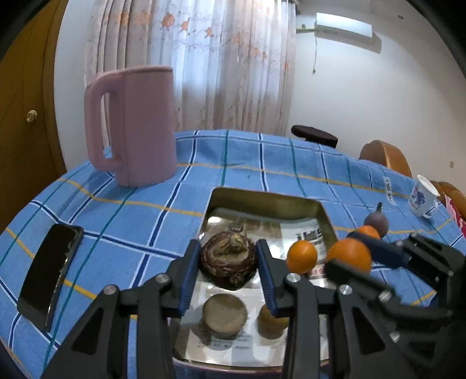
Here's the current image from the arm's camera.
> From this photo, how wide is the mottled brown fruit? Use a full sentence.
Edge to edge, the mottled brown fruit spans 37mm.
> What is the distance between the camera and the pink jug? Use a full sentence.
Seen from the camera, the pink jug lies at a depth of 244mm.
> Tell me how far into the scene the small orange sits, measured from the camera. Use a full sentence.
Seen from the camera, the small orange lies at a depth of 140mm.
> The mottled brown fruit vs the open metal tin, which is nearer the lens? Use a full sentence.
In the depth comparison of the mottled brown fruit and the open metal tin, the closer one is the mottled brown fruit.
